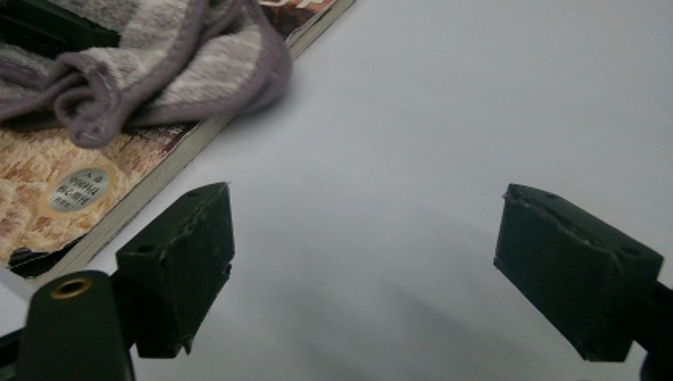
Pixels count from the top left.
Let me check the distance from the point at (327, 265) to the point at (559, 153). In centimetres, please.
It's about 12.2 centimetres.
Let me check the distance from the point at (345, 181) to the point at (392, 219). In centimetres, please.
It's about 2.7 centimetres.
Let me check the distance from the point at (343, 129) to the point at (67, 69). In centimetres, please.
It's about 11.9 centimetres.
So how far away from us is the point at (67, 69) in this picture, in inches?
About 5.5 inches.
